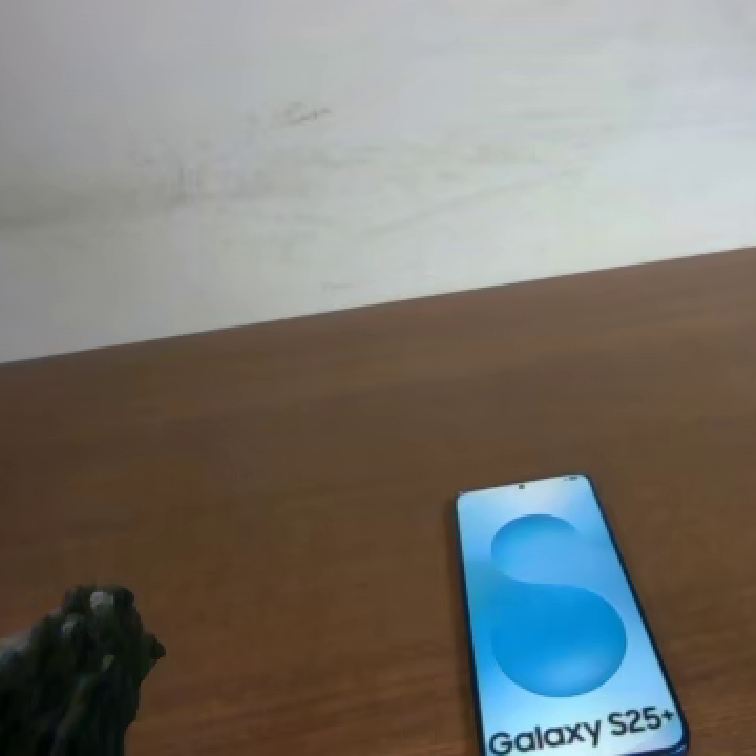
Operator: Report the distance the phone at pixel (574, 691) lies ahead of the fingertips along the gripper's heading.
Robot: 4.5 inches from the fingertips.
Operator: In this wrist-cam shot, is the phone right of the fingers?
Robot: Yes.
